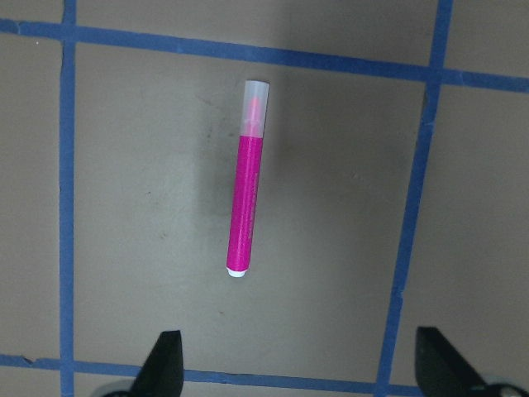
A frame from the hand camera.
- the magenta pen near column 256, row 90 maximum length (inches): 5.5
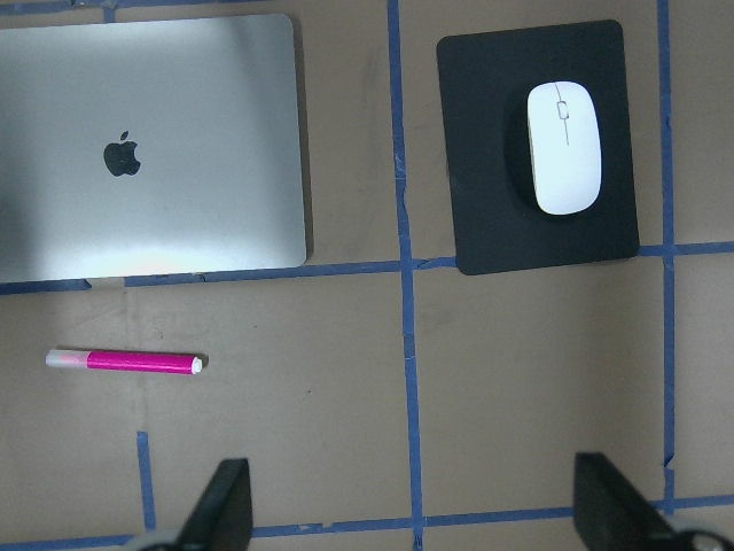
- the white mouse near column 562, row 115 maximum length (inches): 4.3
